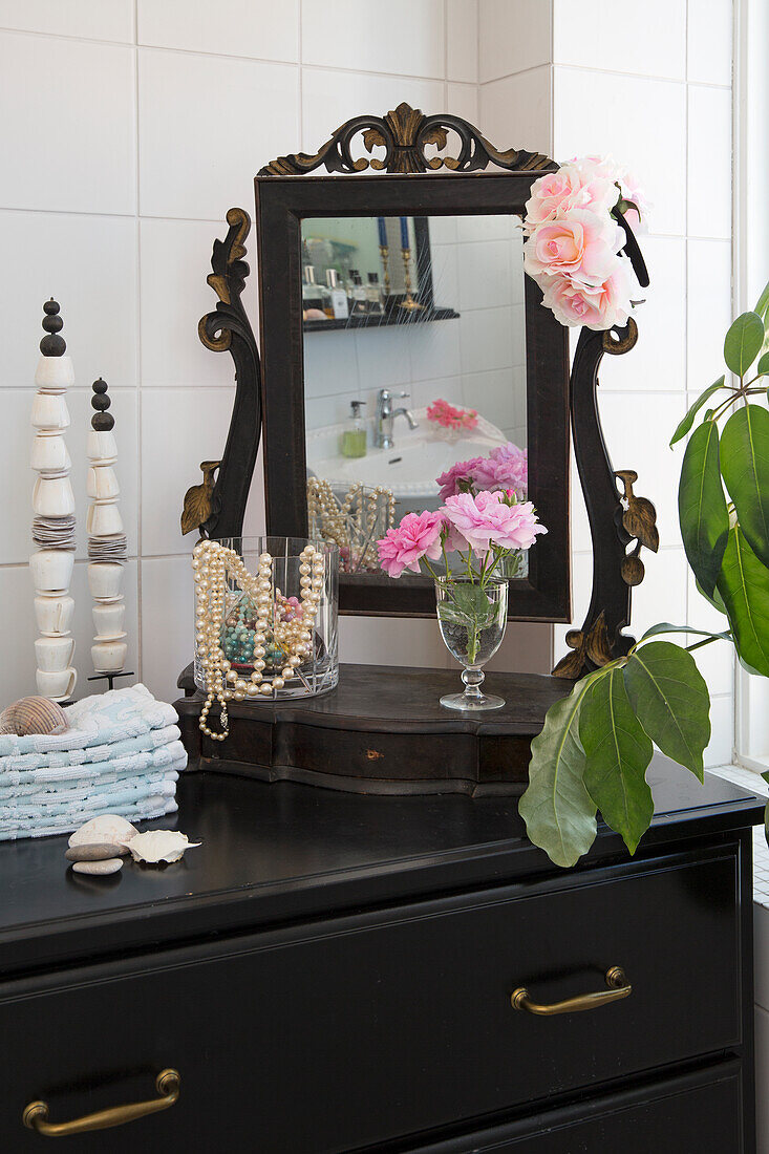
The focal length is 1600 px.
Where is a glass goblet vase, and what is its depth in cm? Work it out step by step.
Position in the image: (471, 634)
Endpoints: (469, 577), (473, 711)
Size in the image = √((473 − 469)² + (711 − 577)²) = 134 px
Real size ≈ 12.8 cm
Depth = focal length × real size ÷ size in the image = 1600 × 12.8 ÷ 134 = 152.8 cm
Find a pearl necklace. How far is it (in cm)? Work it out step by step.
Position in the image: (265, 618)
Endpoints: (221, 740), (265, 553)
Size in the image = √((265 − 221)² + (740 − 553)²) = 192 px
Real size ≈ 18.3 cm
Depth = focal length × real size ÷ size in the image = 1600 × 18.3 ÷ 192 = 152.5 cm
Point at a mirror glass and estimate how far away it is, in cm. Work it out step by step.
Position in the image: (409, 368)
Endpoints: (375, 573), (436, 216)
Size in the image = √((436 − 375)² + (573 − 216)²) = 362 px
Real size ≈ 36.9 cm
Depth = focal length × real size ÷ size in the image = 1600 × 36.9 ÷ 362 = 163.1 cm
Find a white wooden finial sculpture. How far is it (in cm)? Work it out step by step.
Position in the image: (54, 512)
Endpoints: (49, 301), (54, 700)
Size in the image = √((54 − 49)² + (700 − 301)²) = 399 px
Real size ≈ 39.4 cm
Depth = focal length × real size ÷ size in the image = 1600 × 39.4 ÷ 399 = 158.0 cm
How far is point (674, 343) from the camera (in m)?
1.81
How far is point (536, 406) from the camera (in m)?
1.62
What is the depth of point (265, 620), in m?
1.51
